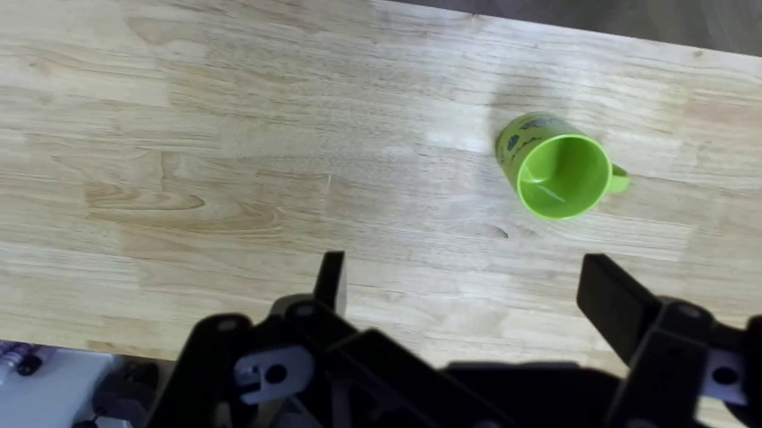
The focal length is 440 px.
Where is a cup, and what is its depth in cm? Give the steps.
Position in the image: (562, 173)
Endpoints: (530, 113), (587, 210)
Apparent size = √((587 − 530)² + (210 − 113)²) = 113 px
True size ≈ 11.5 cm
Distance = focal length × true size / apparent size = 440 × 11.5 / 113 = 44.8 cm
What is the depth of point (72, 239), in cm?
55.9
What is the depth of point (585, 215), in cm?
52.2
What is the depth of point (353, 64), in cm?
45.5
